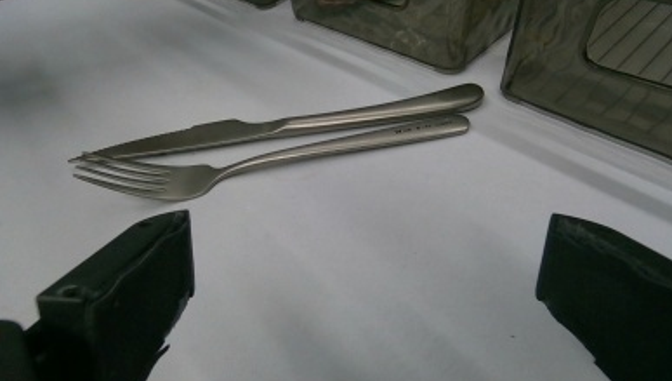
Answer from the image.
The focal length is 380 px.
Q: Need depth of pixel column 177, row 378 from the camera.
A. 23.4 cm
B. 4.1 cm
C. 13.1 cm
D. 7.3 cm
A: C
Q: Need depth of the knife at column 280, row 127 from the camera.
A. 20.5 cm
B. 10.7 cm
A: A
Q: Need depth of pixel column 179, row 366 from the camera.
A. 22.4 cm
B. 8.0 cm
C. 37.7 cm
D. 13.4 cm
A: D
